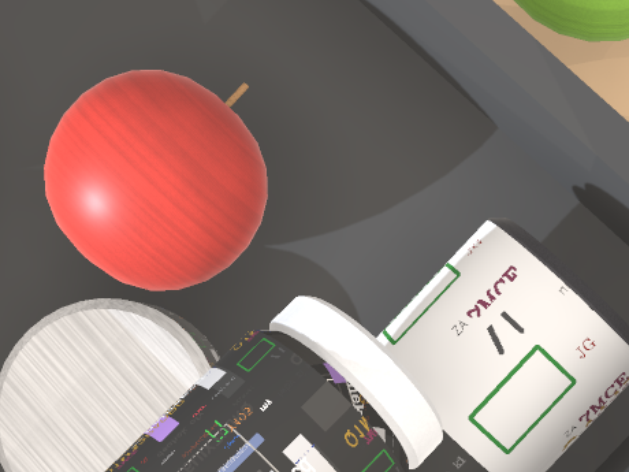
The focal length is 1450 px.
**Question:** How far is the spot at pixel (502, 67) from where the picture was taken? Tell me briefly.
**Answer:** That's 433 mm.

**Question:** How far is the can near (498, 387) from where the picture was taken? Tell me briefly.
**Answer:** That's 467 mm.

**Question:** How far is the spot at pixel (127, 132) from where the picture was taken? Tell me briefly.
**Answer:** That's 487 mm.

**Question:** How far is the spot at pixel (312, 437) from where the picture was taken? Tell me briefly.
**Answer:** That's 407 mm.

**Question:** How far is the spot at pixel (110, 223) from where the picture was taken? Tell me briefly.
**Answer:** That's 489 mm.

